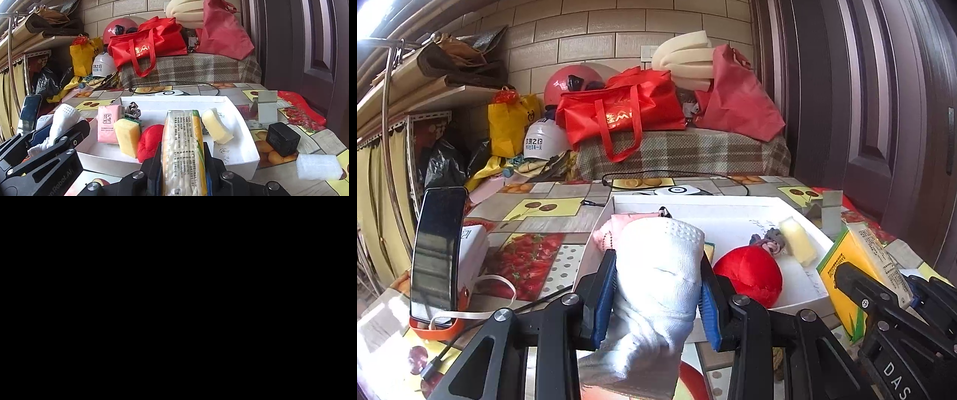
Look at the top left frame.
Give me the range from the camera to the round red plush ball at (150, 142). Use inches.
7.7 inches.

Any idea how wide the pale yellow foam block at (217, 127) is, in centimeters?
2.8 centimeters.

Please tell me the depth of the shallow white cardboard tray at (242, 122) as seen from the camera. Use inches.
10.8 inches.

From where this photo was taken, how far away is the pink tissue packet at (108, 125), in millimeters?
255 millimeters.

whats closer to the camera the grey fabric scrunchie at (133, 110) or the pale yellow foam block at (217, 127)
The pale yellow foam block.

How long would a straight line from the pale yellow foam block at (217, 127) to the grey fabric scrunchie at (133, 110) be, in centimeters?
16.9 centimeters.

